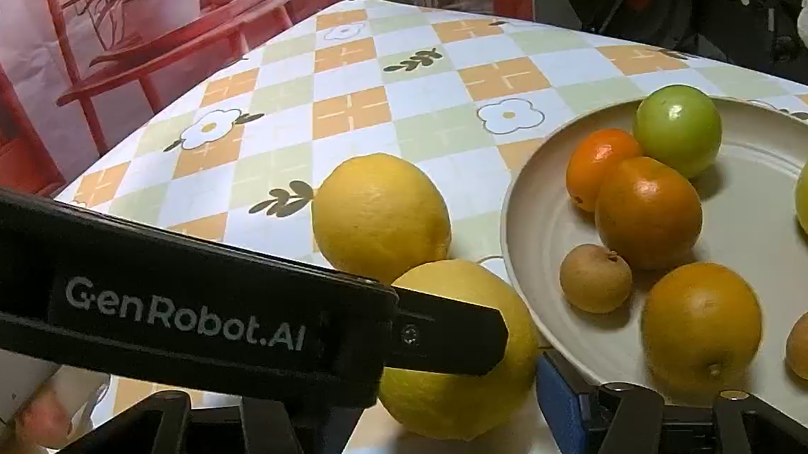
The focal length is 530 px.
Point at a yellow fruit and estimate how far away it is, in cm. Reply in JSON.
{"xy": [379, 216], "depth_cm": 20.3}
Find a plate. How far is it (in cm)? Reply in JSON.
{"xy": [751, 232], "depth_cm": 21.7}
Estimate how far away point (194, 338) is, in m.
0.065
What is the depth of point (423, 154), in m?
0.307
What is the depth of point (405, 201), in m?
0.205
